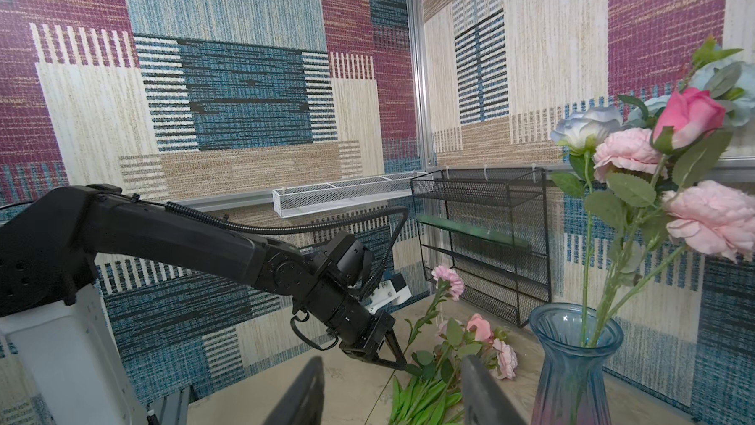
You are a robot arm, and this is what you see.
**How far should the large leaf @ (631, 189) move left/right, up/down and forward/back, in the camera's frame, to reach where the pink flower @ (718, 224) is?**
3.8 cm to the right, then 3.4 cm down, then 5.1 cm back

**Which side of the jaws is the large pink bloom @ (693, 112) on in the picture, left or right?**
right

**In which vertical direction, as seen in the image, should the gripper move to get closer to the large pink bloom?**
up

